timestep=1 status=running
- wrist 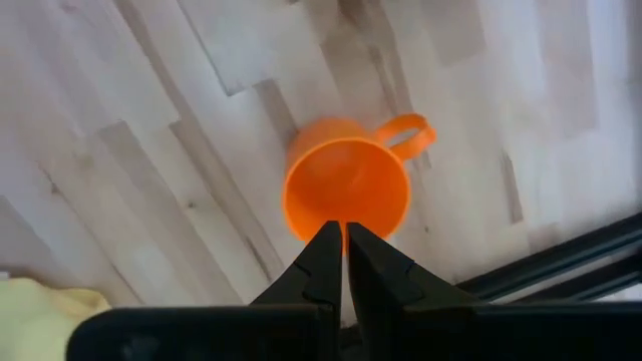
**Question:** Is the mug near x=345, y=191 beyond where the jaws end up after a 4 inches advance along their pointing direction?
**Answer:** Yes.

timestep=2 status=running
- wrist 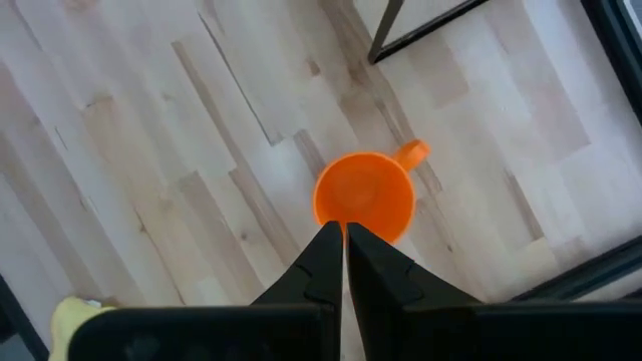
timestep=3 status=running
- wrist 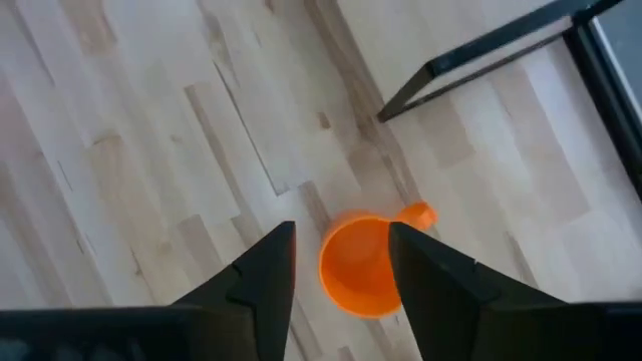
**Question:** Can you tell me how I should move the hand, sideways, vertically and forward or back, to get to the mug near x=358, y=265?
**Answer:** Right 1.2 inches, down 6.3 inches and forward 8.1 inches.

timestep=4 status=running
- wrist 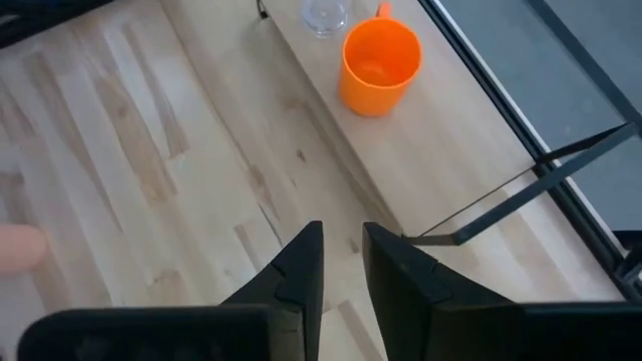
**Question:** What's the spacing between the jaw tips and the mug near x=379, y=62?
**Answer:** 13.6 inches.

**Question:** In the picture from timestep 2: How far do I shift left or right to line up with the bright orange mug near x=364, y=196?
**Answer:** Right 1.5 inches.

